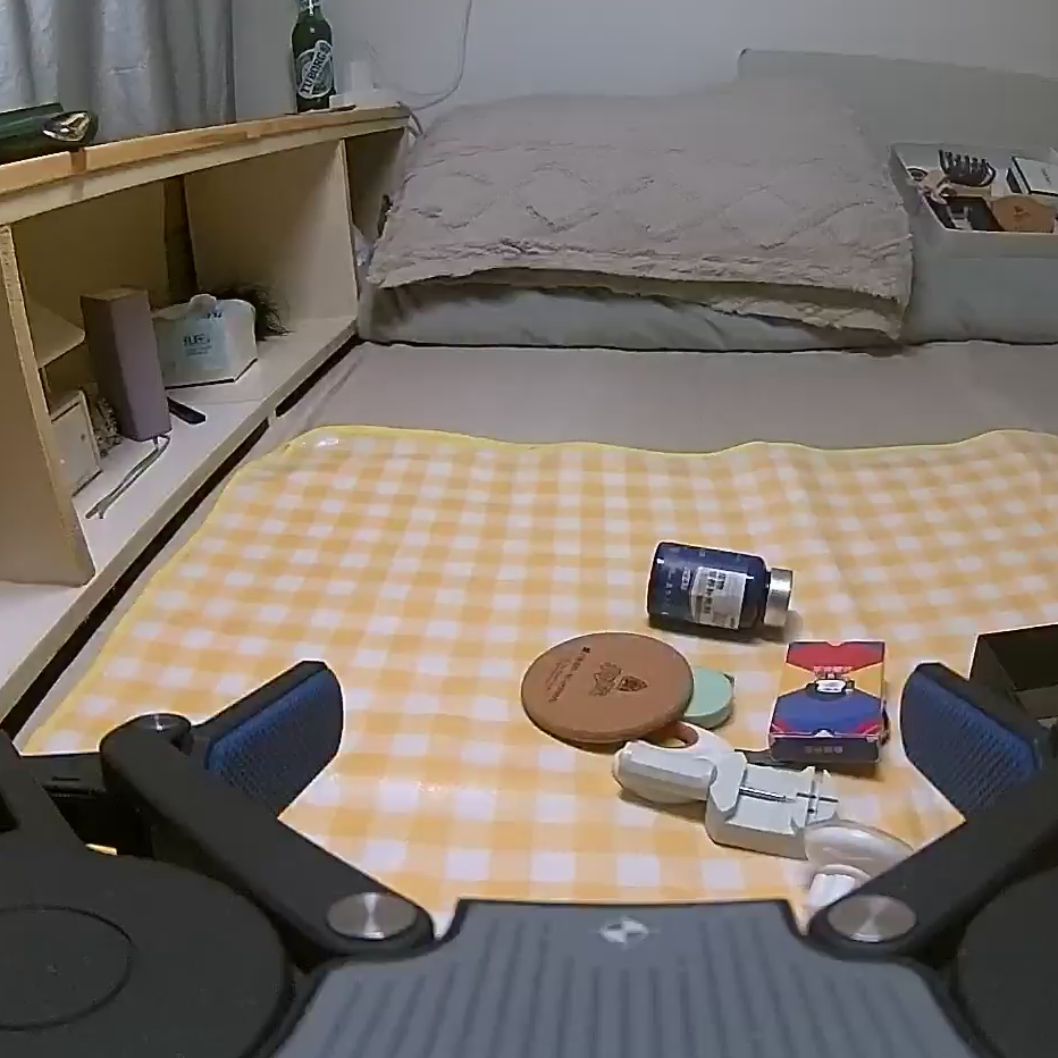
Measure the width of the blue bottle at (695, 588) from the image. 5.0 centimetres
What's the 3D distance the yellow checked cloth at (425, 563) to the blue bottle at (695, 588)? 20.3 centimetres
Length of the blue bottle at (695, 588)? 9.2 centimetres
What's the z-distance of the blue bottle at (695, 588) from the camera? 53.7 centimetres
